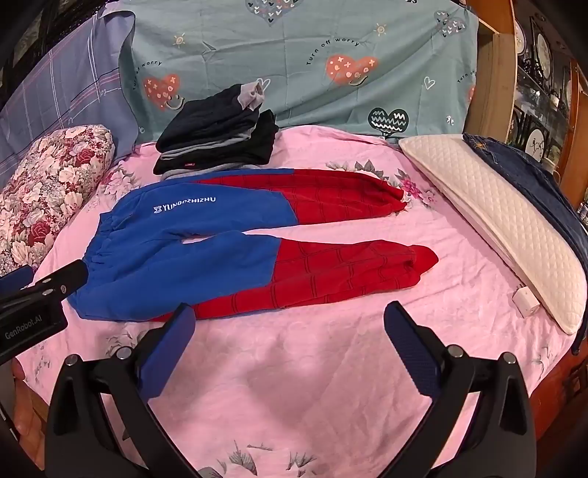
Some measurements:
distance from camera to point <322, 195>: 43 centimeters
lens-to-pink bed at <312, 386> distance: 20 centimeters
point <160, 411> distance to camera: 17 centimeters
depth difference (point <107, 176> farther than point <256, 356>): 29 centimeters
the pink bed at <312, 386> to point <459, 241> straight line: 40 centimeters
excess range of point <175, 95> relative to point <459, 241>: 11 centimeters
measured depth of point <302, 369>: 22 centimeters
